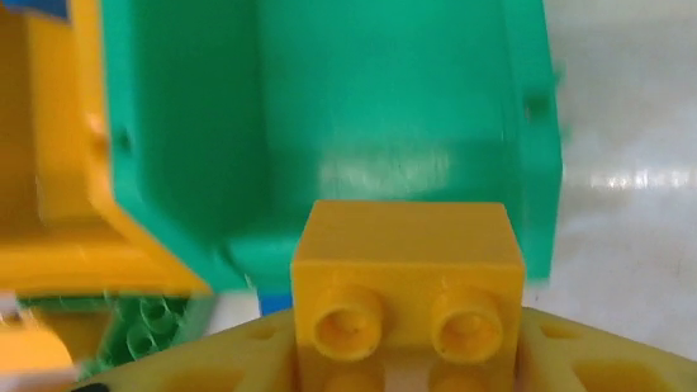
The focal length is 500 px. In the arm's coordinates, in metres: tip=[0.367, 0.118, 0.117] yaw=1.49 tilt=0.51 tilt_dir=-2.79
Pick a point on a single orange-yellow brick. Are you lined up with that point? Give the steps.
Single orange-yellow brick: pixel (408, 259)
Going straight down, the gripper lands at: (408, 332)
Error right in the picture ≈ 0.005 m
Error up in the picture ≈ 0.020 m
Picture right, in the arm's axes = (cos(yaw), sin(yaw)) = (cos(1.49), sin(1.49)) = (0.081, 0.997)
Picture up, in the arm's axes = (-sin(yaw), cos(yaw)) = (-0.997, 0.081)
Move = error right × picture right + error up × picture up = 0.005 × (0.081, 0.997) + 0.020 × (-0.997, 0.081) = (-0.020, 0.007) m
New position = tip + move = (0.367, 0.118) + (-0.020, 0.007) = (0.347, 0.125) m
Distance to move = √((-0.020)² + 0.007²) = 0.021 m
Lined up (within 0.02 m)? 0.021 ≥ 0.02, so no
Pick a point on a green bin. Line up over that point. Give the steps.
Green bin: pixel (317, 62)
Going straight down, the gripper lands at: (408, 332)
Error right in the picture ≈ -0.062 m
Error up in the picture ≈ 0.070 m
Picture right, in the arm's axes = (cos(yaw), sin(yaw)) = (cos(1.49), sin(1.49)) = (0.081, 0.997)
Picture up, in the arm's axes = (-sin(yaw), cos(yaw)) = (-0.997, 0.081)
Move = error right × picture right + error up × picture up = -0.062 × (0.081, 0.997) + 0.070 × (-0.997, 0.081) = (-0.075, -0.056) m
New position = tip + move = (0.367, 0.118) + (-0.075, -0.056) = (0.292, 0.062) m
Distance to move = √((-0.075)² + (-0.056)²) = 0.094 m
Lined up already (within 0.02 m)? 0.094 ≥ 0.02, so no
